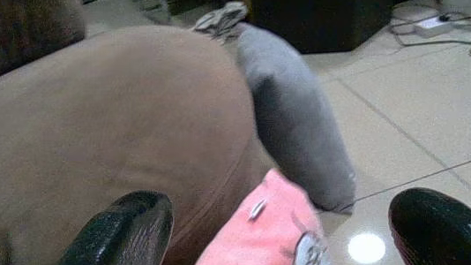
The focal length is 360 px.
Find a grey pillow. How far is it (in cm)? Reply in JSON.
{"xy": [298, 130], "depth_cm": 65.9}
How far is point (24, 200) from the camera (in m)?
0.377
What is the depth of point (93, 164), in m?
0.397
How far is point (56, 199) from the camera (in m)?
0.371
